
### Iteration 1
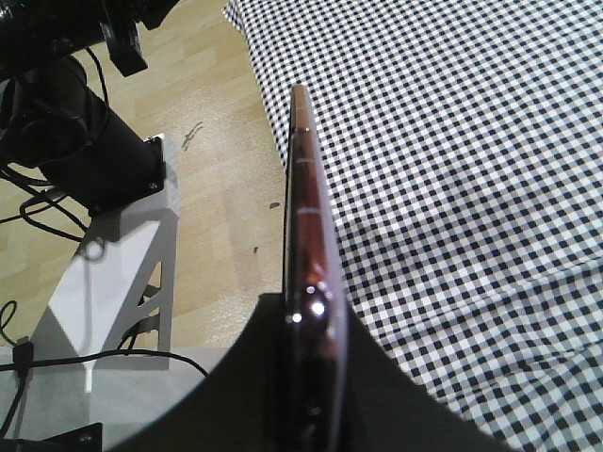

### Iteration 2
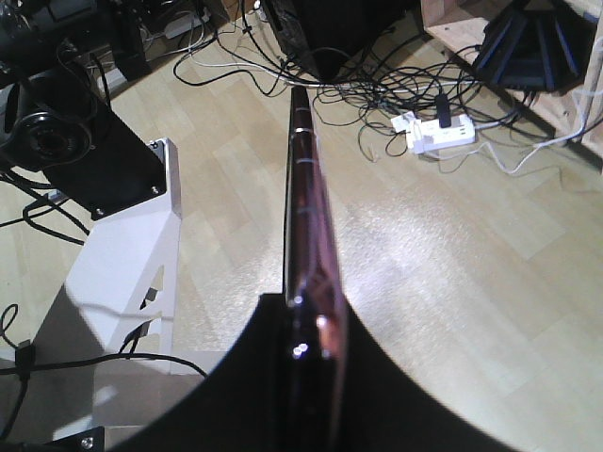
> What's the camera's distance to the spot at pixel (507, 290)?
44.7 in
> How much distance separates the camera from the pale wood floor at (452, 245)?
48.7 in
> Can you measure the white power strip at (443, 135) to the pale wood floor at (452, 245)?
13.4 in
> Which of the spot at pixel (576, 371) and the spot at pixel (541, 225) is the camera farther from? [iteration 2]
The spot at pixel (541, 225)
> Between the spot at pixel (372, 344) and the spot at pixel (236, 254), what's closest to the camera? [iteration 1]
The spot at pixel (372, 344)
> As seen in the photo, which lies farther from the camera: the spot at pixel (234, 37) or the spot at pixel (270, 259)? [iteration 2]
The spot at pixel (234, 37)
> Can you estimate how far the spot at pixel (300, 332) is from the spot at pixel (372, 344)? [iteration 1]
0.7 in
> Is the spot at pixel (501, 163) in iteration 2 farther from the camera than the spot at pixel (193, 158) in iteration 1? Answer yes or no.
No
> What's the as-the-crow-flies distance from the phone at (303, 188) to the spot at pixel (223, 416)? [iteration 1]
2.1 in
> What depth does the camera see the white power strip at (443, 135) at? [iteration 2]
54.0 in
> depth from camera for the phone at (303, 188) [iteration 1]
4.2 in
